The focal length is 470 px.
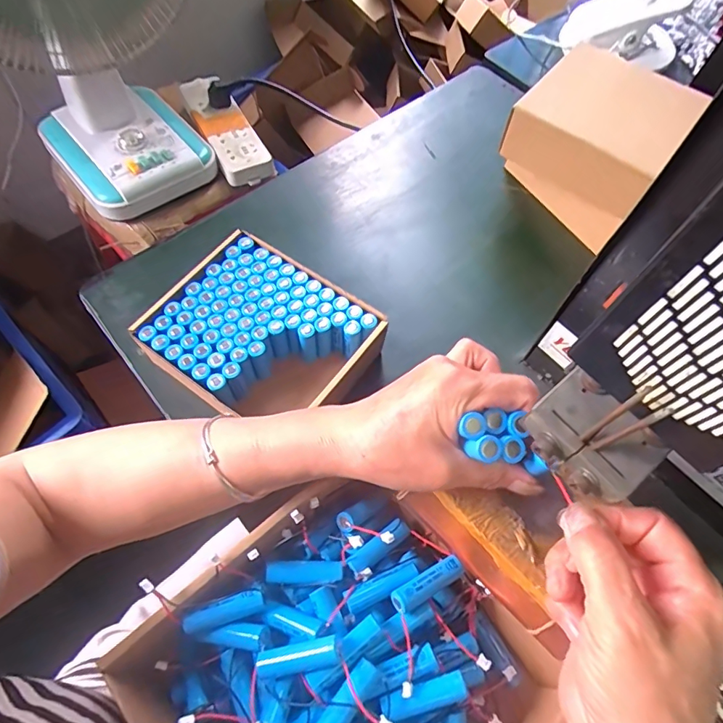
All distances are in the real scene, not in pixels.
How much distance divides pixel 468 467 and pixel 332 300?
19.9 cm

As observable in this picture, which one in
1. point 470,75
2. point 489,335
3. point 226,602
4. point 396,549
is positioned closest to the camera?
point 226,602

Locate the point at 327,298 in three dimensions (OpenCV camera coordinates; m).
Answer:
(-0.029, -0.053, 0.395)

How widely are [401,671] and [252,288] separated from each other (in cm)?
29.7

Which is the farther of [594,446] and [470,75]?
[470,75]

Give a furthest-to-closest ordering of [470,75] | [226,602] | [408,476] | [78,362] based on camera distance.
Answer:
[78,362] > [470,75] > [226,602] > [408,476]

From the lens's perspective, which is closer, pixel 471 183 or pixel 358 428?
pixel 358 428

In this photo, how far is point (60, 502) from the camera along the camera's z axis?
0.28 metres

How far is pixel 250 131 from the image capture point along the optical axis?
2.630 feet

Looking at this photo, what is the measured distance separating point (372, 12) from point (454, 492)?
1187mm

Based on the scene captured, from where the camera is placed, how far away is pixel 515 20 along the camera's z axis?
1186 millimetres

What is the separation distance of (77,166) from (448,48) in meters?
0.83

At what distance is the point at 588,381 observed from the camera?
8.55 inches

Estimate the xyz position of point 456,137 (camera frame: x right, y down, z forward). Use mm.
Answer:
(117, -276, 574)

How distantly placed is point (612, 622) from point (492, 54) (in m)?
0.69

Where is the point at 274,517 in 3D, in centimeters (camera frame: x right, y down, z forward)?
(-5.5, 9.9, 29.4)

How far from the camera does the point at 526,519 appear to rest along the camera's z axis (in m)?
0.28

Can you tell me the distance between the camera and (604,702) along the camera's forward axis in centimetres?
18.2

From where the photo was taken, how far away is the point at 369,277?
1.534ft

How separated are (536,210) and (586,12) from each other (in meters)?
0.33

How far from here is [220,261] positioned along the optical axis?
1.341 feet

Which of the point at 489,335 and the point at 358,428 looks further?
the point at 489,335

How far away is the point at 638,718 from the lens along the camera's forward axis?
17.4 cm
